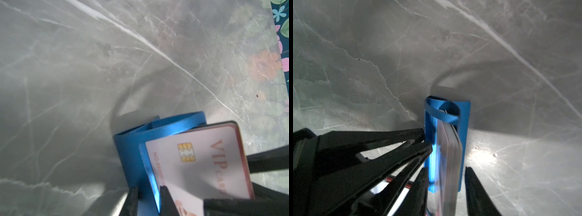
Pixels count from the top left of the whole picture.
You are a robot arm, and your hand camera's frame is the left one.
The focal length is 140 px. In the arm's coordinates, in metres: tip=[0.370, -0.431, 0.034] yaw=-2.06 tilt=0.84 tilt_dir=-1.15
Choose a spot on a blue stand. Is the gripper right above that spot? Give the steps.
Blue stand: at (130, 152)
Where the gripper would land: (148, 195)
Offset right in the image ≈ -0.013 m
Offset up in the image ≈ 0.026 m
Image right, in the arm's axes = (cos(yaw), sin(yaw)) = (cos(-2.06), sin(-2.06)) = (-0.470, -0.883)
Image up, in the arm's axes = (-sin(yaw), cos(yaw)) = (0.883, -0.470)
Move = offset right × image right + offset up × image up = -0.013 × (-0.470, -0.883) + 0.026 × (0.883, -0.470) = (0.029, -0.001) m
New position = tip + move = (0.370, -0.431) + (0.029, -0.001) = (0.399, -0.432) m
Distance to move = √(0.029² + (-0.001)²) = 0.029 m
Lined up (within 0.02 m)? 0.029 ≥ 0.02, so no
